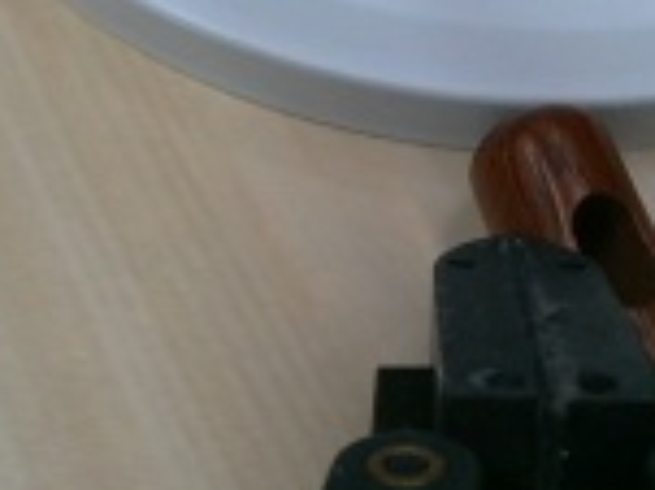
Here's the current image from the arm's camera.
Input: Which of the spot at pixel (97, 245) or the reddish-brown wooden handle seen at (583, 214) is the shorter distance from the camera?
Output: The reddish-brown wooden handle seen at (583, 214)
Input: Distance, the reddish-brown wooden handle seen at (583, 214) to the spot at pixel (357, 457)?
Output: 37 mm
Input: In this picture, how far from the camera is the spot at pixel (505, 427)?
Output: 75 mm
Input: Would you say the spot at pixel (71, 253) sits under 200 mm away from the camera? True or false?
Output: True
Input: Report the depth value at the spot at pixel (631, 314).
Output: 88 mm
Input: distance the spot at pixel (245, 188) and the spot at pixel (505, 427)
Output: 62 mm
